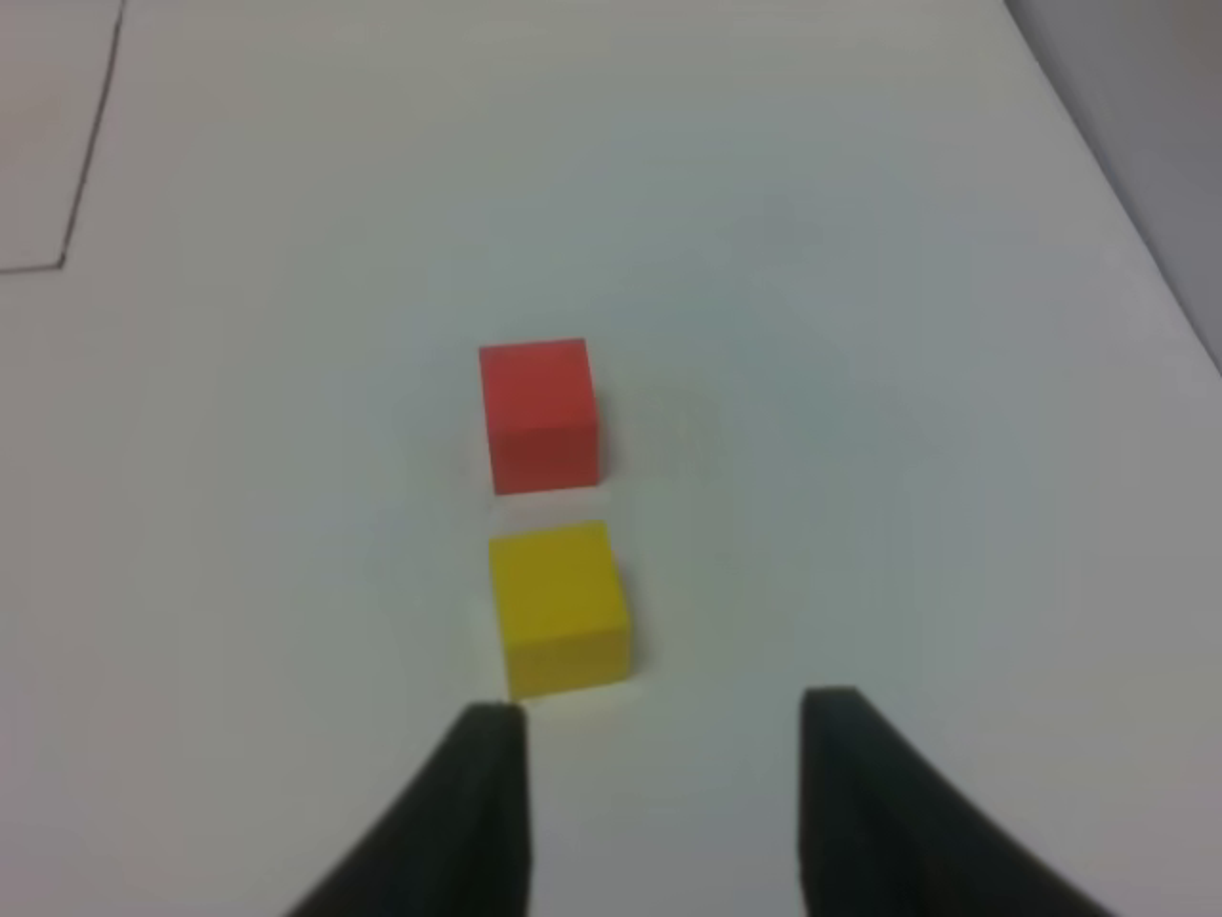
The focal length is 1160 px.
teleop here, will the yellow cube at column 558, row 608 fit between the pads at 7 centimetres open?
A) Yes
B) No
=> A
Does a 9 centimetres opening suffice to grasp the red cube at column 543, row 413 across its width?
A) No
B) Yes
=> B
